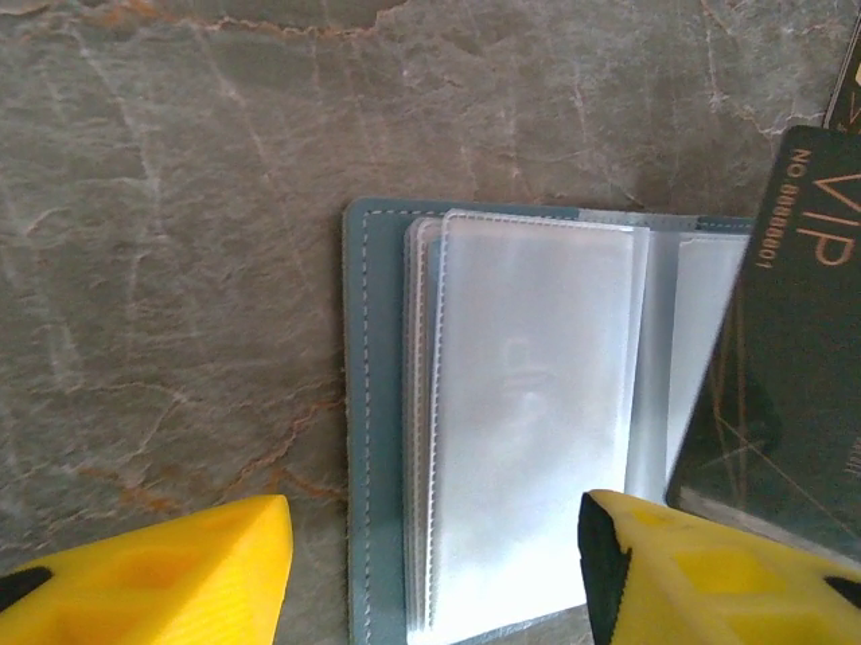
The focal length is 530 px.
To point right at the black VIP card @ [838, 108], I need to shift 13.6 centimeters to the right and 6.0 centimeters up.
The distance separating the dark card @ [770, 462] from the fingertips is 7.5 centimeters.
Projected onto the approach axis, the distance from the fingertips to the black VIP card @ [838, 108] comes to 12.3 centimeters.
